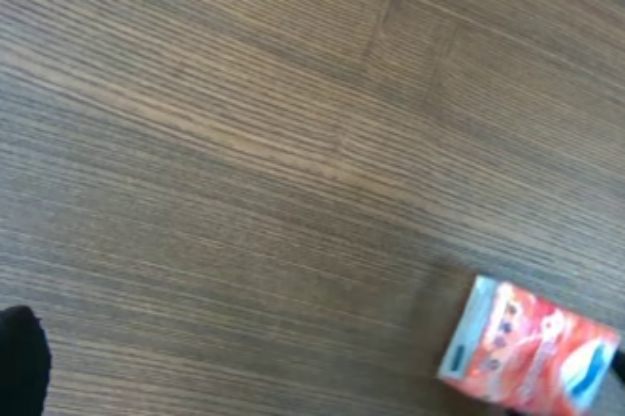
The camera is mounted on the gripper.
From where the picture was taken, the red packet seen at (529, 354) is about 27.4 centimetres away.
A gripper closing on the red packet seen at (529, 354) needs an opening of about 6.8 centimetres.
